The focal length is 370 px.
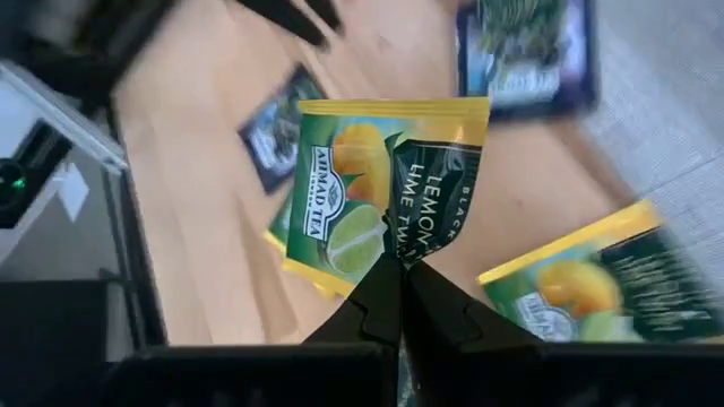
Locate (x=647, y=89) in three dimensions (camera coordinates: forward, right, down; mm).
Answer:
(157, 121, -50)

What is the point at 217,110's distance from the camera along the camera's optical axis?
31.3cm

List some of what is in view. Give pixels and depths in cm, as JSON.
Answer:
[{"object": "yellow-green lemon tea sachet", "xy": [385, 185], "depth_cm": 11.2}]

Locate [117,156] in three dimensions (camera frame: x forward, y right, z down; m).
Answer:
(0.380, -0.266, -0.050)

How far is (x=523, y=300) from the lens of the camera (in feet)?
0.551

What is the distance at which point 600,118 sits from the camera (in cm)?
16.5

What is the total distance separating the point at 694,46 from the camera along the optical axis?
15.2 centimetres

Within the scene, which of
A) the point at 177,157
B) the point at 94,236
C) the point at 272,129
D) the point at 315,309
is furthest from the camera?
the point at 94,236

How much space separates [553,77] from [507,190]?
59 millimetres

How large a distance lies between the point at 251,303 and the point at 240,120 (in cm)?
14.5

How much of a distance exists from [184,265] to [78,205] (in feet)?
0.744

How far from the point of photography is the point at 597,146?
16.4cm

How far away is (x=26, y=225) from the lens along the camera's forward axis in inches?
19.35

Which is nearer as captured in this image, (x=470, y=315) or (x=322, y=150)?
(x=470, y=315)

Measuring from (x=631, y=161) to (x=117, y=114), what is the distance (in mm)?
478

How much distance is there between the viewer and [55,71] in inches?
14.69

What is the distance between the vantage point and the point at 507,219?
17.9 cm

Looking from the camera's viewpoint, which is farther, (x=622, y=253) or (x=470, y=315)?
(x=622, y=253)
